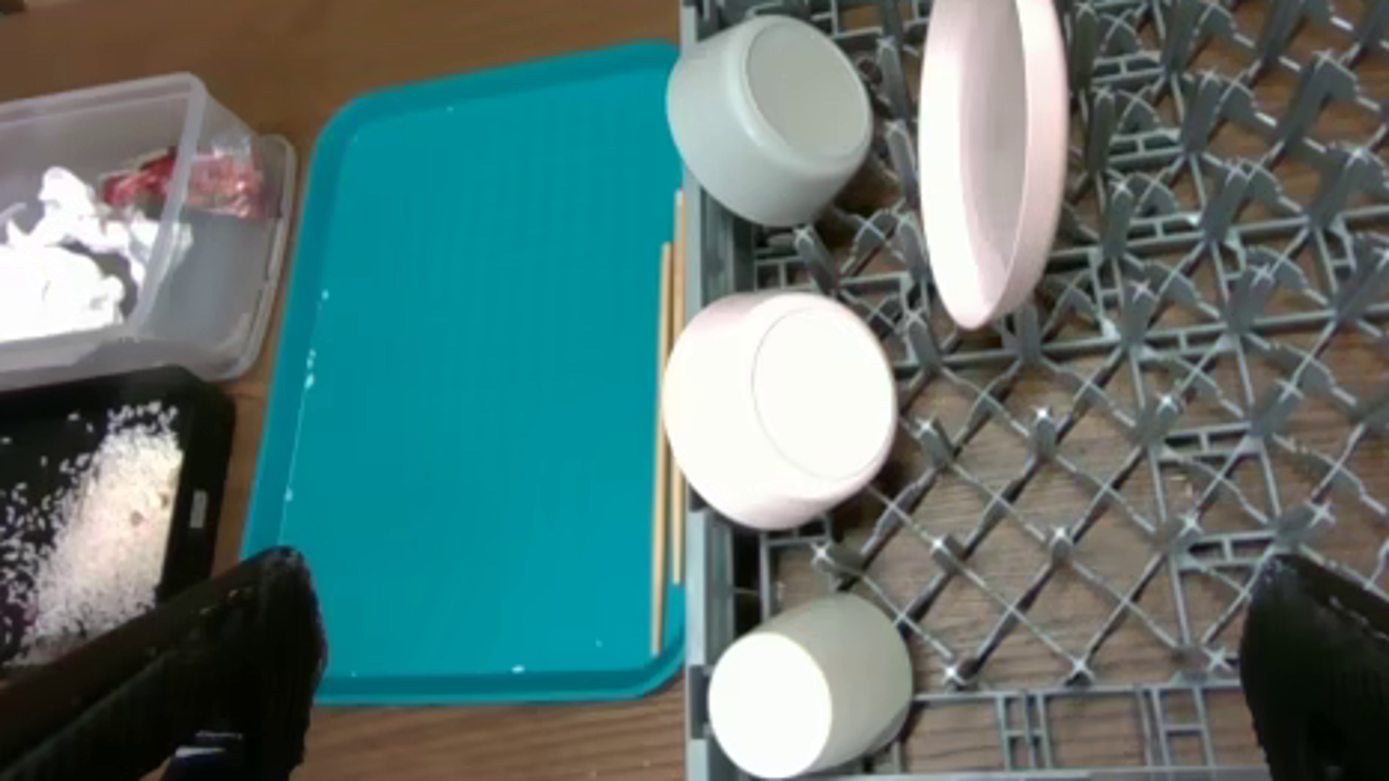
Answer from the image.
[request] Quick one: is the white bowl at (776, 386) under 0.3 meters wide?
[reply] Yes.
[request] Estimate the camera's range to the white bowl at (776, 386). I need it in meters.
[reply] The z-distance from the camera to the white bowl at (776, 386) is 0.438 meters.
